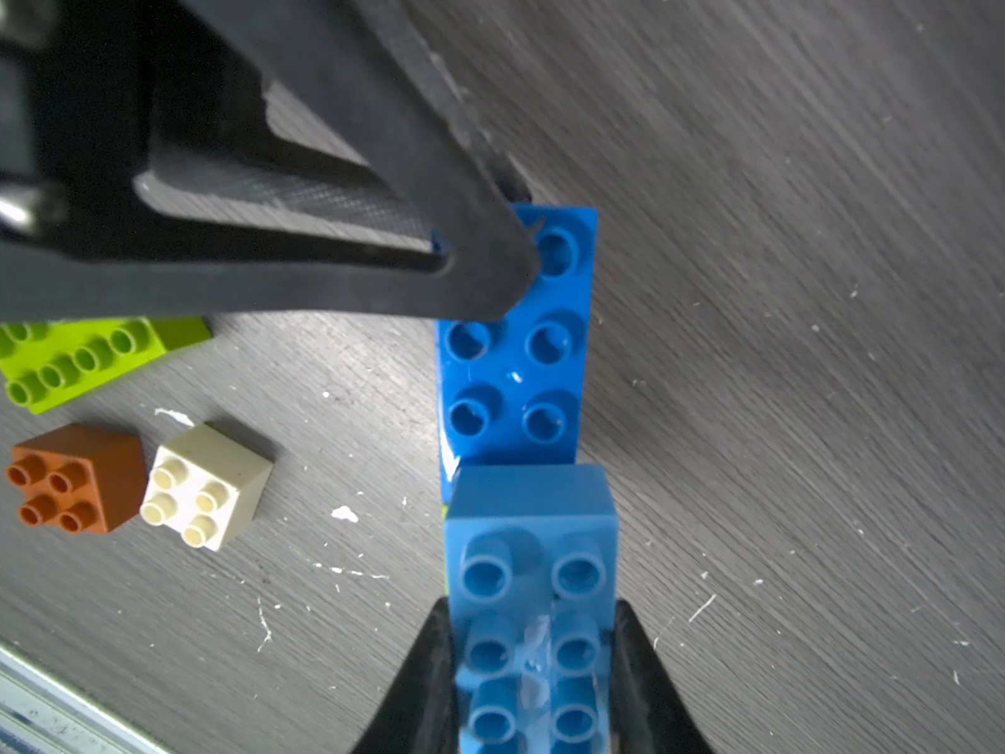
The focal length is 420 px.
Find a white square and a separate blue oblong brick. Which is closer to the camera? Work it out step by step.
White square: pixel (206, 475), depth ≈ 15.1 cm
Separate blue oblong brick: pixel (512, 365), depth ≈ 8.2 cm
Comparison: 8.2 < 15.1
Closer to the camera: separate blue oblong brick
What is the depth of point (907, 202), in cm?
12.5
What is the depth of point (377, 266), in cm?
6.8
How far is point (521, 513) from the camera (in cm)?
7.3
